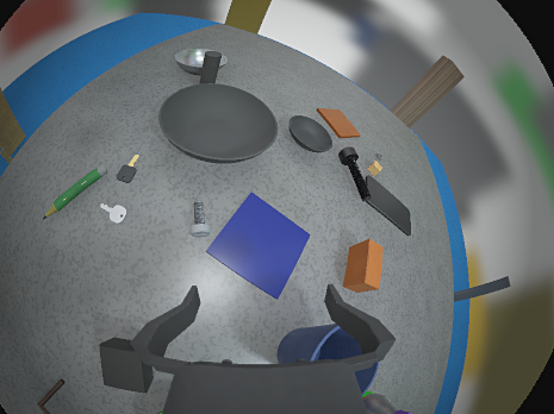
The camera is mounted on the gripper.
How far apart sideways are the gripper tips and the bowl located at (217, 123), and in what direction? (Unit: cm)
left 7.2 centimetres

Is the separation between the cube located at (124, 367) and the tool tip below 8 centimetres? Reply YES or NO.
NO

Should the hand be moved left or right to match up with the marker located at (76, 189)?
left

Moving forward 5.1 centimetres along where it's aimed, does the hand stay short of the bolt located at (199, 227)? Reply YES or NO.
YES

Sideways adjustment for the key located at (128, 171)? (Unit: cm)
left 17.5 centimetres

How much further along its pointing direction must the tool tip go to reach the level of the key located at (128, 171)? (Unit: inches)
approx. 4.2 inches

